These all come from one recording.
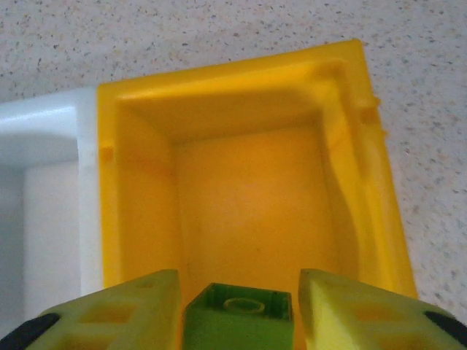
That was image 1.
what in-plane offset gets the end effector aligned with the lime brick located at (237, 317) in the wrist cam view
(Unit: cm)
left 0.0, down 0.5

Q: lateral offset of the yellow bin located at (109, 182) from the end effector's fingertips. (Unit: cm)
left 5.6

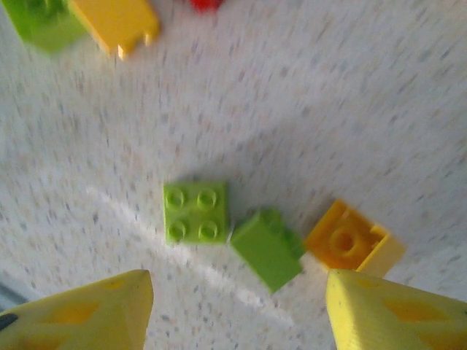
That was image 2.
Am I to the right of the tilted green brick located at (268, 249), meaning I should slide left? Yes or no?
no

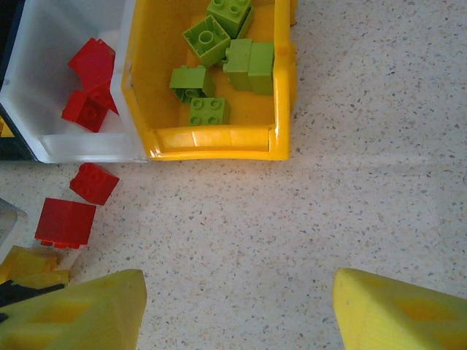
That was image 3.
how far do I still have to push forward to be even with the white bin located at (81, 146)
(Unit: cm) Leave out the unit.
17.3

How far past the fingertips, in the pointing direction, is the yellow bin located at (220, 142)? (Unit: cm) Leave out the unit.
14.2

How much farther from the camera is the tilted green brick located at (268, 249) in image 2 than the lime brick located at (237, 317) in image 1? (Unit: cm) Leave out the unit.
4.6

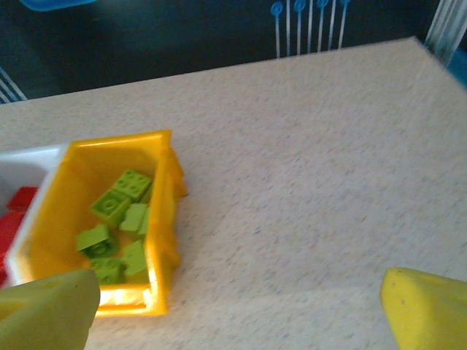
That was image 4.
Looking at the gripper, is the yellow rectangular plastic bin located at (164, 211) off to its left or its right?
left

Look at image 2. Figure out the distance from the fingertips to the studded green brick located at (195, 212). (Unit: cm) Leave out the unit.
5.7

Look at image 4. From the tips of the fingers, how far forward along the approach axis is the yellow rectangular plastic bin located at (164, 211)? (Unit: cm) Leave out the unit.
15.5

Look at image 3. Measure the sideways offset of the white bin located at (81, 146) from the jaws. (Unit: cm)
left 14.0

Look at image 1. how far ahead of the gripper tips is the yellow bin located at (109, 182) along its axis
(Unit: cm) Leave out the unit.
4.2

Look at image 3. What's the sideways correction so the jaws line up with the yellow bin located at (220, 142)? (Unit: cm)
left 1.3

